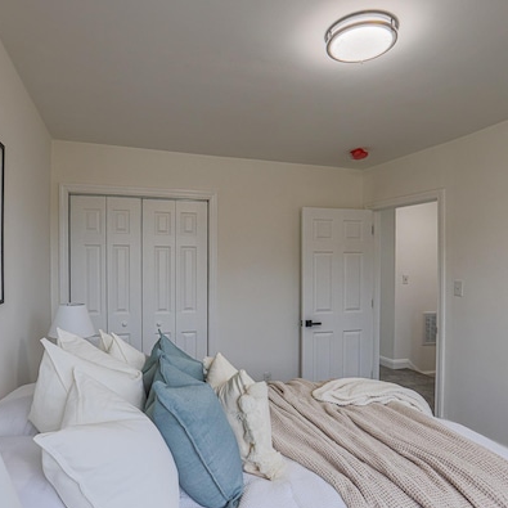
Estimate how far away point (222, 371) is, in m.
1.752
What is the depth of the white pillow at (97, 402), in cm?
110.8
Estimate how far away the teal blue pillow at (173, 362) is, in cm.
175.5
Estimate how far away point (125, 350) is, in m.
1.879
